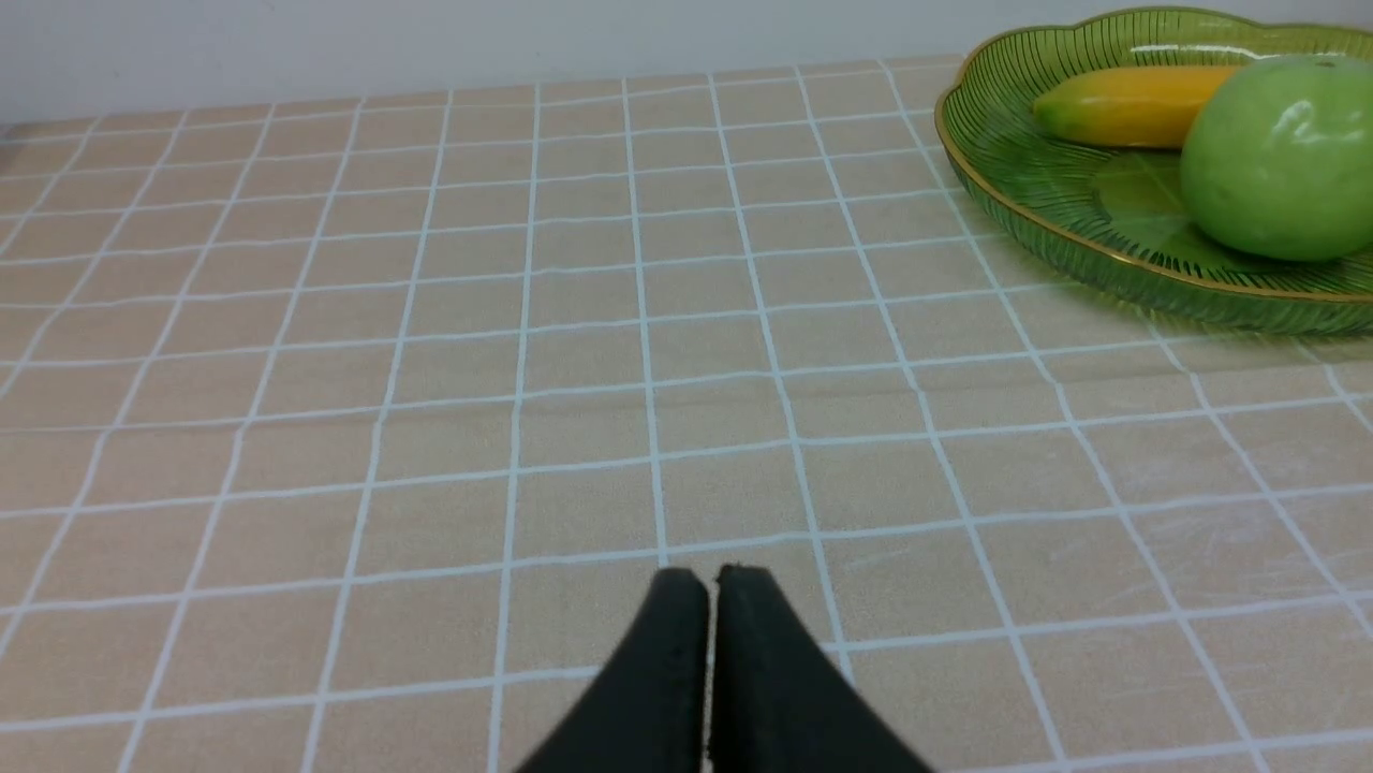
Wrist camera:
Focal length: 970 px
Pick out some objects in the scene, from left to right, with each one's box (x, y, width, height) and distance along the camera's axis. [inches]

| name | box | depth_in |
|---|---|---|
| green plate | [935, 8, 438, 327] | 16.2 |
| yellow banana | [1032, 65, 207, 84] | 17.2 |
| green round fruit | [1180, 56, 193, 206] | 13.6 |

